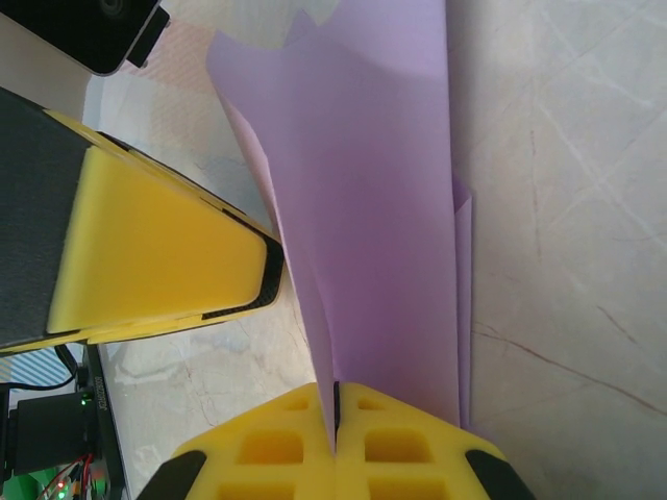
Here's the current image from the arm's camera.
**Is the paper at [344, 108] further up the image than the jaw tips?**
Yes.

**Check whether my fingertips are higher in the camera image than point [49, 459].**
Yes.

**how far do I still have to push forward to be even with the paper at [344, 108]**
52 mm.

